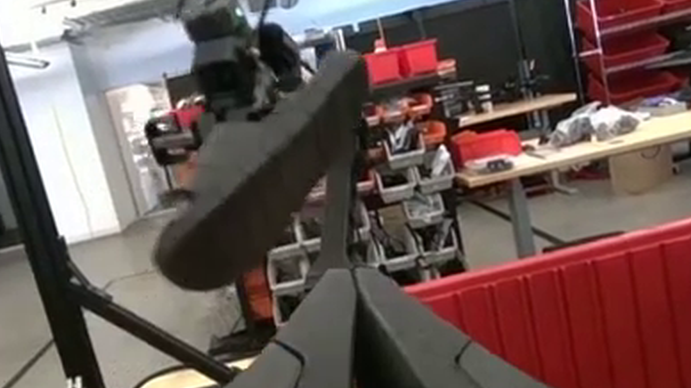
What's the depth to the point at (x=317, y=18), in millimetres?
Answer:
Roughly 5287 millimetres.
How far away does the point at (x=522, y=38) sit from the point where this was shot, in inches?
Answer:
Estimated at 197.7 inches.
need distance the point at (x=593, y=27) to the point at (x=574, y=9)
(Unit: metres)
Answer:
0.262 metres or so.
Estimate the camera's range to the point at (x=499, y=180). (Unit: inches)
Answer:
Looks like 100.7 inches.
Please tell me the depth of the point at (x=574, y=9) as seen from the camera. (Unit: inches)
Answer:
The point at (x=574, y=9) sits about 198.8 inches away.
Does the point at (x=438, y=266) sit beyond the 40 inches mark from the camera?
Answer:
Yes
